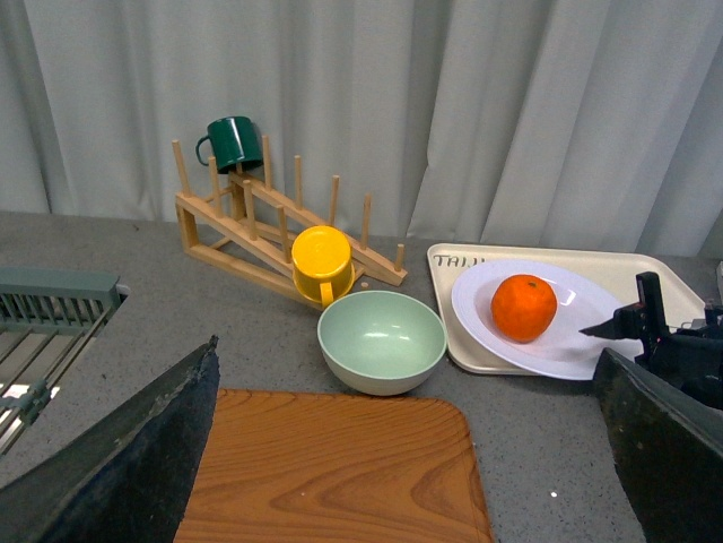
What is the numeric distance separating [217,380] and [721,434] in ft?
0.307

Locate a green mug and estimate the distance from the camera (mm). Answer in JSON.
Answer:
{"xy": [232, 140], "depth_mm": 643}

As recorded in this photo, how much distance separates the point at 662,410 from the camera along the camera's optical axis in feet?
0.256

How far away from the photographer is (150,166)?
72.8cm

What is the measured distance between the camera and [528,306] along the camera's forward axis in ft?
1.685

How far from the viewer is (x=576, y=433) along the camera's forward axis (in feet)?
1.470

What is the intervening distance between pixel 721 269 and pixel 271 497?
765 mm

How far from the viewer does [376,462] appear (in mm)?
399

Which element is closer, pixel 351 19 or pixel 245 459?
pixel 245 459

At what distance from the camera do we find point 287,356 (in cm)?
51.8

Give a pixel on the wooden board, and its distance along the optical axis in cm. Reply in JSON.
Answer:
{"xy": [339, 471], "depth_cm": 38.9}

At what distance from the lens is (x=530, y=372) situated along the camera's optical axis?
0.509 metres

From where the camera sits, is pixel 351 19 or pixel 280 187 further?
pixel 280 187

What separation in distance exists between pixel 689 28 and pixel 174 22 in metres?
0.676

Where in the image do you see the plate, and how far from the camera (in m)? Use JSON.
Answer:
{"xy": [566, 351], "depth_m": 0.550}

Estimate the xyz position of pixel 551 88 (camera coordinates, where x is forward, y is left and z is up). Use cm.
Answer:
(61.2, -26.1, 25.9)

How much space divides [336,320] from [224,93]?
1.281 ft

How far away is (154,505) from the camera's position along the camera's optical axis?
0.075m

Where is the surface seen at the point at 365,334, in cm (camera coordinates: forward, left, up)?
(52.8, -0.5, -6.5)

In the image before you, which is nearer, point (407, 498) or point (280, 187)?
point (407, 498)
